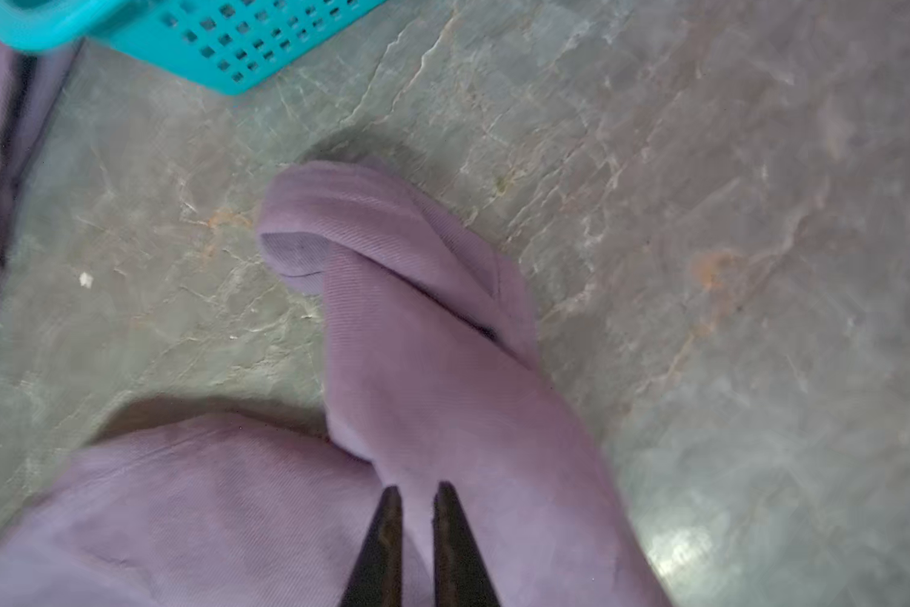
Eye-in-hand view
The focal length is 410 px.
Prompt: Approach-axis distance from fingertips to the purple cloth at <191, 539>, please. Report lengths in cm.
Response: ~6cm.

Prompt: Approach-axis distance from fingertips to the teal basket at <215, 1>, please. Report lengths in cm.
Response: ~15cm.

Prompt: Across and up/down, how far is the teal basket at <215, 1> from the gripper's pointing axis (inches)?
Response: 3in left and 4in up.

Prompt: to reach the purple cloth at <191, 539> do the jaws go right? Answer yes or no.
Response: No.

